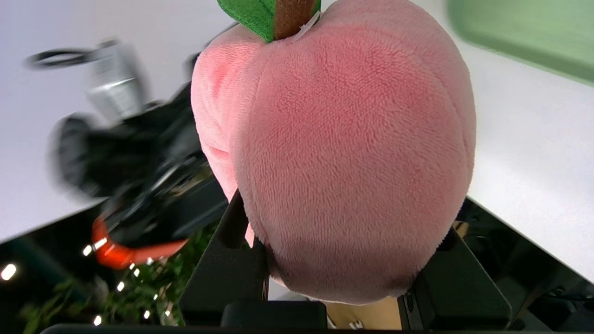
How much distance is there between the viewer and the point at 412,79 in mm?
71

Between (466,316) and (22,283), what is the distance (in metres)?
2.496

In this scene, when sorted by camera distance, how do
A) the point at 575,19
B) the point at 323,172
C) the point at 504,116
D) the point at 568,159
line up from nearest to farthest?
the point at 323,172 → the point at 575,19 → the point at 568,159 → the point at 504,116

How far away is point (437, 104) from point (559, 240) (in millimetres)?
256

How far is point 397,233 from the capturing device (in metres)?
0.076

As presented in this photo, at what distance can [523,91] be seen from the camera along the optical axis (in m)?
0.227

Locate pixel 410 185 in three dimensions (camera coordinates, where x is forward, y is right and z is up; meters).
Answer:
(0.072, 0.026, -0.003)

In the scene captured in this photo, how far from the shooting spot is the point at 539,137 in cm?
22.8

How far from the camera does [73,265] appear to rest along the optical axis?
189.0 cm

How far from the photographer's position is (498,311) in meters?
0.071

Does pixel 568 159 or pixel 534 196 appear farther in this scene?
pixel 534 196

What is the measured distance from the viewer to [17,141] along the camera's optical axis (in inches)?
20.56

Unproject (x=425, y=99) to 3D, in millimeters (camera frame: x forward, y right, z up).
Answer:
(70, 29, 17)

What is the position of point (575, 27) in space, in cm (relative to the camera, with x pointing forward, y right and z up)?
(19.0, 17.5, 9.1)

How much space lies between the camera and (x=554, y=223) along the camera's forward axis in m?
0.240

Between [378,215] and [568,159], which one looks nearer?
[378,215]

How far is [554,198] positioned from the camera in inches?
9.19

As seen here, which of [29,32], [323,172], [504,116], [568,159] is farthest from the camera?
[29,32]

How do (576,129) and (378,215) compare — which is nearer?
(378,215)

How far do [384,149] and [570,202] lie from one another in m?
0.242

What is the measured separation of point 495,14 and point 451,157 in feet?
0.728

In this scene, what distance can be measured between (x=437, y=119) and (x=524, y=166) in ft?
0.756
